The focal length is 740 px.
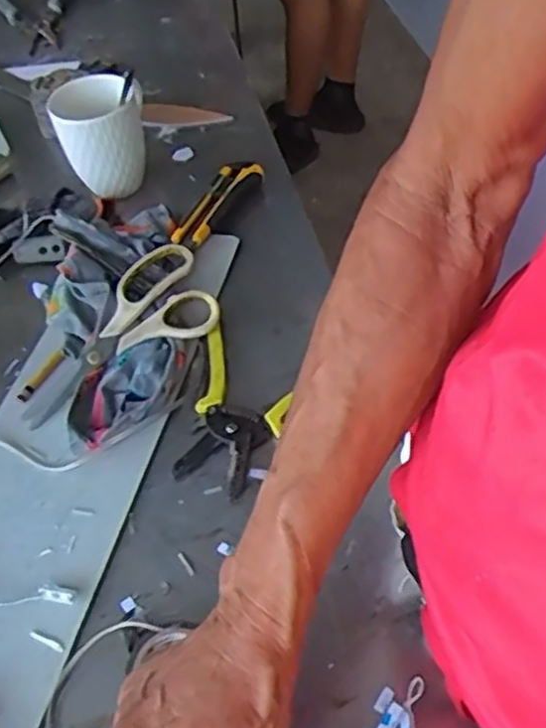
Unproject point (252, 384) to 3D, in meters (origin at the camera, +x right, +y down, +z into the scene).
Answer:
(-0.016, 0.016, 0.590)

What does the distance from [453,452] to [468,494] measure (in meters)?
0.024

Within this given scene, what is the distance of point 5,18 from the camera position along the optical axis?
3.437 ft

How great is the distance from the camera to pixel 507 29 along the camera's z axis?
0.279 m

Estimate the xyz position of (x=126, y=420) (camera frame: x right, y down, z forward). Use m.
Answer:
(-0.110, 0.042, 0.560)

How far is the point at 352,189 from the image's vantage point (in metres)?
2.093

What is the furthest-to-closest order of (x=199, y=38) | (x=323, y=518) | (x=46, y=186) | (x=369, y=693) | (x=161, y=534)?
(x=199, y=38) > (x=46, y=186) > (x=161, y=534) > (x=369, y=693) > (x=323, y=518)

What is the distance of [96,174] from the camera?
0.729 meters

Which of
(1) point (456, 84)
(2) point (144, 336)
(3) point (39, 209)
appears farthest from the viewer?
(3) point (39, 209)

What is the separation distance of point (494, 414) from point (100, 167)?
1.782ft

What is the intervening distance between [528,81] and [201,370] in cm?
37.9

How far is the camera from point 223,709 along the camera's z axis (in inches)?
13.67

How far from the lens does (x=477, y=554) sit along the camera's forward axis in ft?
0.968

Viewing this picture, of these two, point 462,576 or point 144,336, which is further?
point 144,336

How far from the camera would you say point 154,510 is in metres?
0.531

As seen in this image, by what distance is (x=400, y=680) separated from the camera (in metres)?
0.445

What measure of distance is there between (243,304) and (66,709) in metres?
0.342

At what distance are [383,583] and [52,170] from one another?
0.597 metres

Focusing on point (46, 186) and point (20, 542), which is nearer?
point (20, 542)

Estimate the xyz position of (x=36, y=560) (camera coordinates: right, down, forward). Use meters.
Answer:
(-0.161, 0.133, 0.514)

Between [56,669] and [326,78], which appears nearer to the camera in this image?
[56,669]

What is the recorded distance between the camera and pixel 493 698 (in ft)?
1.022

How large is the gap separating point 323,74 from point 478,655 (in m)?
1.927
